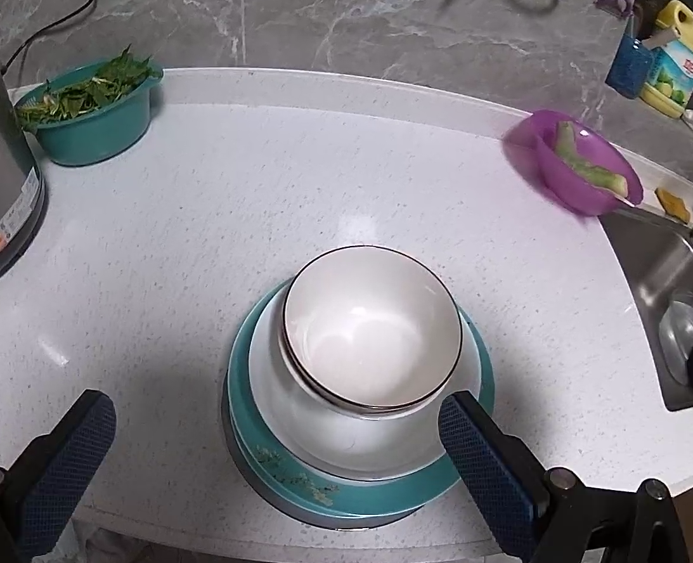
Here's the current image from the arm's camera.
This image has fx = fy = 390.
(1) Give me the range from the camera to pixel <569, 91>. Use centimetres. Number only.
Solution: 52.8
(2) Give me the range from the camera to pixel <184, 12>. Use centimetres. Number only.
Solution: 41.5
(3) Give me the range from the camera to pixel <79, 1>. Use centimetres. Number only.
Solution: 35.4
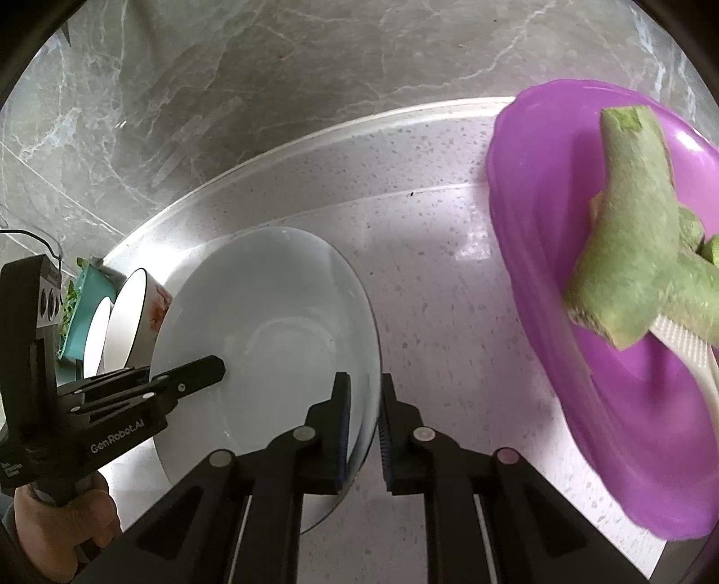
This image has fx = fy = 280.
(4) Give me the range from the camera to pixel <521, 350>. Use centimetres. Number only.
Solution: 13.5
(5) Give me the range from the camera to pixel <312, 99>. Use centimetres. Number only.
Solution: 14.6
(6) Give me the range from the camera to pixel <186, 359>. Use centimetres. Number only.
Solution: 16.2
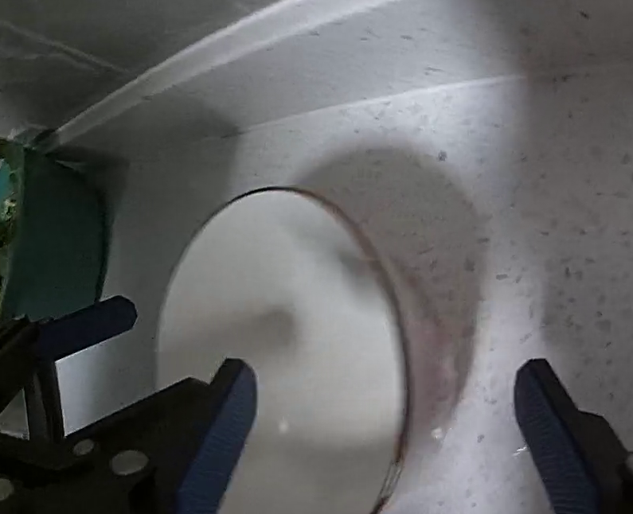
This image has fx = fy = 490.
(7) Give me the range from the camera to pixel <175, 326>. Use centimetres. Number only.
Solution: 19.0
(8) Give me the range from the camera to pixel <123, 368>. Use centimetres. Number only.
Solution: 32.5
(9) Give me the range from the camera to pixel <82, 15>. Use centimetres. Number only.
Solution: 21.9
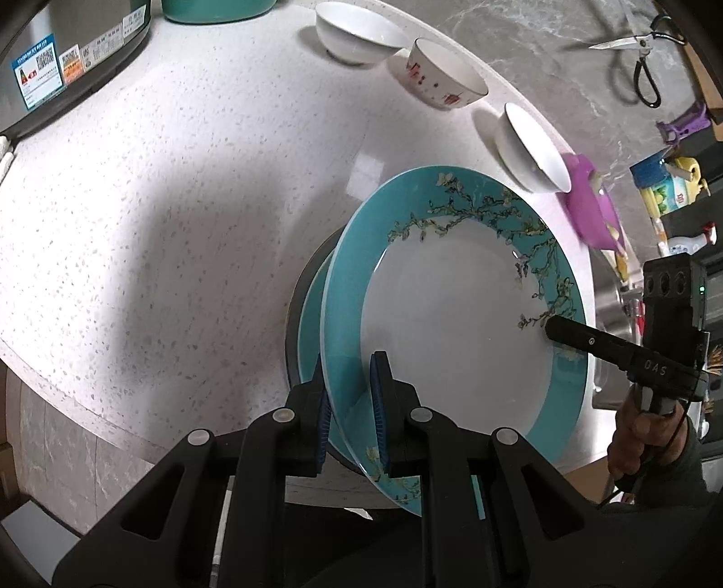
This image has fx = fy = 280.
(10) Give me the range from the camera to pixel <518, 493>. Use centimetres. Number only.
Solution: 4.5
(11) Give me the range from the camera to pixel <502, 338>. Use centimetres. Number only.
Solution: 17.1
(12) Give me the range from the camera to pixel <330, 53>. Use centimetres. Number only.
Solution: 26.0
